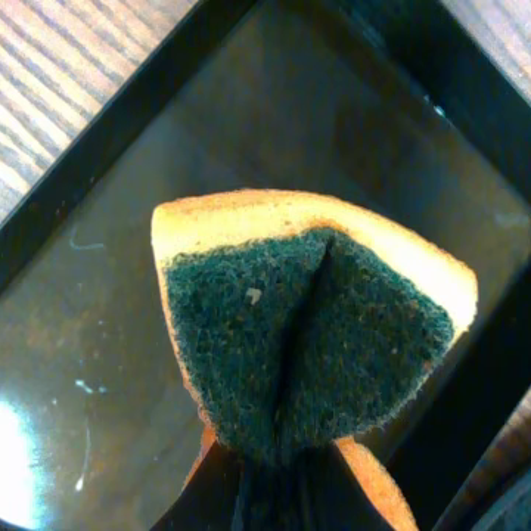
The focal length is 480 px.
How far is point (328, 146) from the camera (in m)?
0.205
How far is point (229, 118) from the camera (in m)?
0.194
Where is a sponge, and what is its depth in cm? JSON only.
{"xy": [319, 303], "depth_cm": 7.6}
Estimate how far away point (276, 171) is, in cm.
20.0
